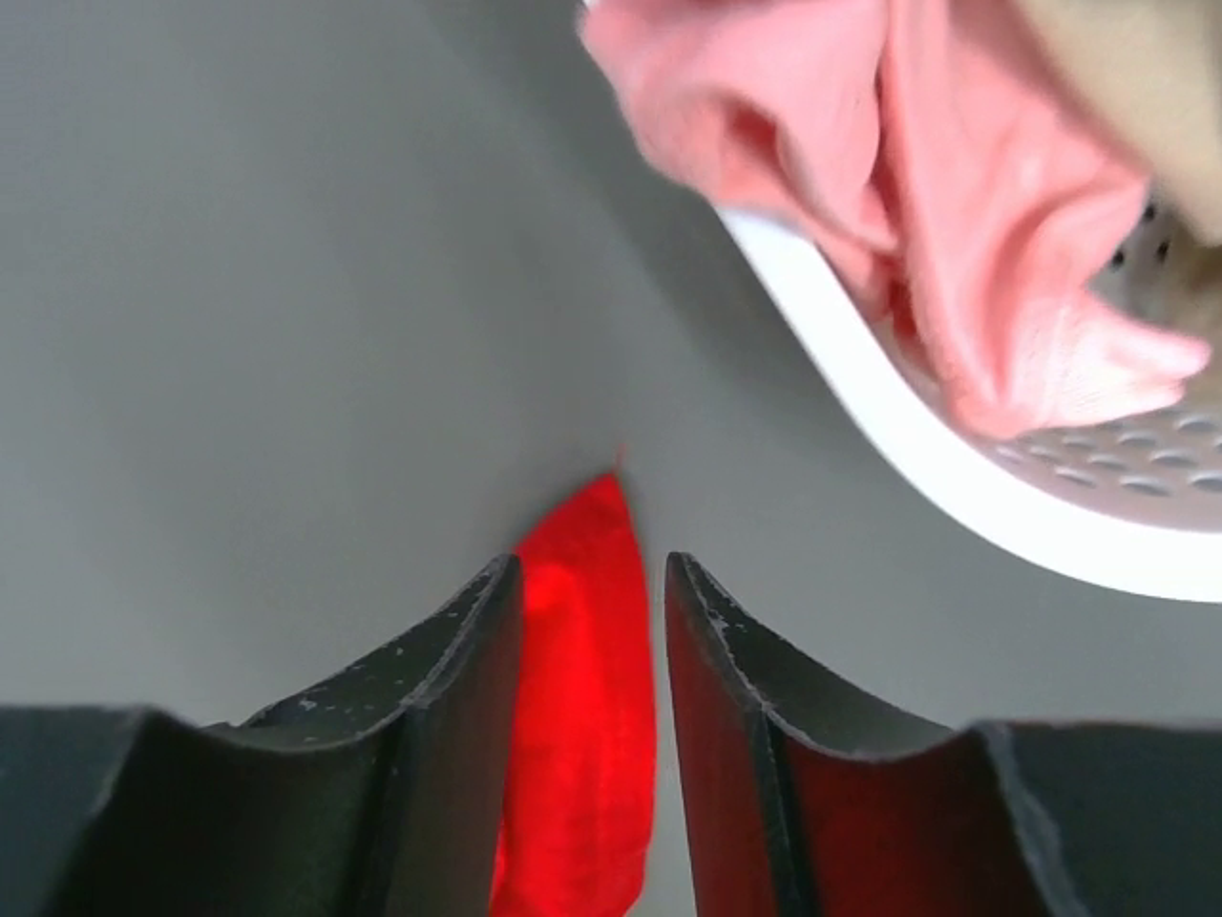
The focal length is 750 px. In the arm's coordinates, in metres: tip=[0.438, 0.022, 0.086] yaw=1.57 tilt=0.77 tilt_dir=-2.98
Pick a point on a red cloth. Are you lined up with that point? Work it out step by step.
Red cloth: pixel (583, 749)
Where the gripper would land if it went straight down: (630, 509)
Gap right in the picture ≈ -0.013 m
Gap up in the picture ≈ -0.073 m
Picture right, in the arm's axes = (cos(yaw), sin(yaw)) = (cos(1.57), sin(1.57)) = (0.001, 1.000)
Picture up, in the arm's axes = (-sin(yaw), cos(yaw)) = (-1.000, 0.001)
Move = gap right * picture right + gap up * picture up = -0.013 * (0.001, 1.000) + (-0.073) * (-1.000, 0.001) = (0.073, -0.013) m
Target = tip + move = (0.438, 0.022) + (0.073, -0.013) = (0.511, 0.009) m
Distance to move = sqrt(0.073^2 + (-0.013)^2) = 0.074 m
Lined up (within 0.02 m)? 0.074 >= 0.02, so no
